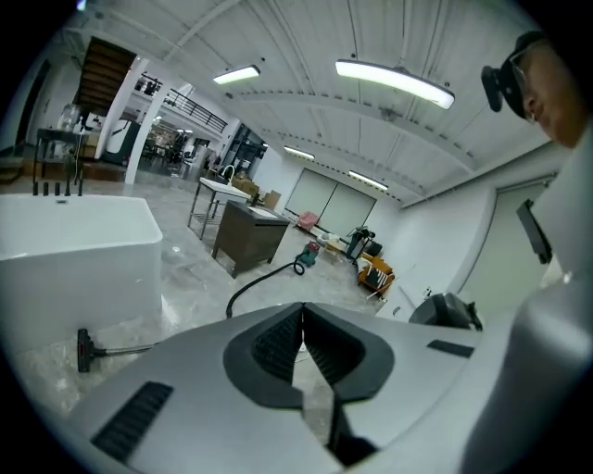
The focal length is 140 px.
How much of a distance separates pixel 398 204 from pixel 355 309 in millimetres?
4618

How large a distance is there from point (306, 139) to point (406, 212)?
13.242ft

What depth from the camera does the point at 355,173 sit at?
141.61 inches

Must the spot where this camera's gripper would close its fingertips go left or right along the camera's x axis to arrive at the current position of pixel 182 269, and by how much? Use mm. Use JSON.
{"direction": "left", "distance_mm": 1164}

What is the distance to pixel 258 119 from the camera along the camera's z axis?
3.504 meters

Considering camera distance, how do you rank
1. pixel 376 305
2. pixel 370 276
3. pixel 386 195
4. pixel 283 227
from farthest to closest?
1. pixel 386 195
2. pixel 370 276
3. pixel 376 305
4. pixel 283 227

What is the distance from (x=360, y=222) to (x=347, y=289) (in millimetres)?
3510

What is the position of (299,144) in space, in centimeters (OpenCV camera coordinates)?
(0.7, -292.7, 396.7)

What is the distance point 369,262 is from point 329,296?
2.463 meters

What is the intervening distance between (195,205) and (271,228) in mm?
2459

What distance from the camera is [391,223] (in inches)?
188.40

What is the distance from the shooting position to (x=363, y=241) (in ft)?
14.808

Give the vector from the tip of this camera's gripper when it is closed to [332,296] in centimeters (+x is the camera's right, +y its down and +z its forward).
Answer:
(50.1, 87.8, 195.4)

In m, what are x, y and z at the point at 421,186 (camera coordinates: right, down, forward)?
(3.061, -1.281, 2.765)

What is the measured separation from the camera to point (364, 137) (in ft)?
7.660

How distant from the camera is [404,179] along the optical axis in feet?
9.669

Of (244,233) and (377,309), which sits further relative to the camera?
(377,309)

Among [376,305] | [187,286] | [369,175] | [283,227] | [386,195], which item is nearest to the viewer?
[187,286]

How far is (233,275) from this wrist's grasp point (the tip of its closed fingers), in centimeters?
157.5

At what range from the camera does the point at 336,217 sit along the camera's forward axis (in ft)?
18.517

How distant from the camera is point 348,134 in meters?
2.520

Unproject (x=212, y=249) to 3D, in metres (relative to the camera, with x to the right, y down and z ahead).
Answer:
(-1.175, 0.167, 1.719)

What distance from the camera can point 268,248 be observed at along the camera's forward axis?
1833 millimetres

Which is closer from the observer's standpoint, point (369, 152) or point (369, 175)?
point (369, 152)

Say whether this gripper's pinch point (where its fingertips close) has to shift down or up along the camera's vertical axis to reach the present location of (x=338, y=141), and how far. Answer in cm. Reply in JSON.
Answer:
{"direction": "up", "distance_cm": 243.2}

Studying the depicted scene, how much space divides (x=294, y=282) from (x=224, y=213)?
51.67 inches

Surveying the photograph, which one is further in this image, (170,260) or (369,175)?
(369,175)
